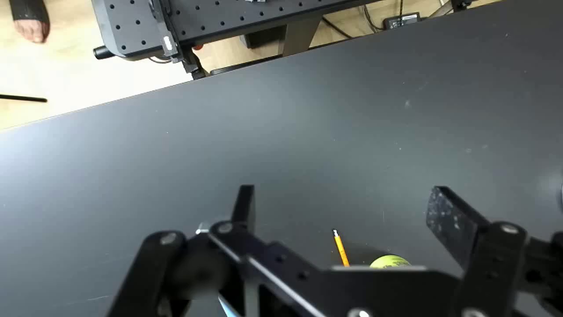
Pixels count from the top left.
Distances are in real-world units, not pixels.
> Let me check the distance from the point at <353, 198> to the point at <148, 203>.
approximately 33.1 cm
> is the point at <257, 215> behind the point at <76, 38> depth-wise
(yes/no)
no
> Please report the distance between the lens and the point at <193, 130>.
approximately 51.2 cm
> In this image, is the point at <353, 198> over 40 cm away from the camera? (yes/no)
yes
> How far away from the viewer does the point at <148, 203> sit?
approximately 51.7 cm
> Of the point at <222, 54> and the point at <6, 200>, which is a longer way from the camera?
the point at <222, 54>
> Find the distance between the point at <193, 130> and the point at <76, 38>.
approximately 120.9 cm
